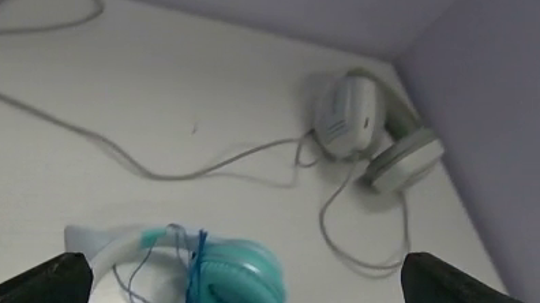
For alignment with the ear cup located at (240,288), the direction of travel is left.
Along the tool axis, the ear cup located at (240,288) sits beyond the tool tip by 5.5 inches.
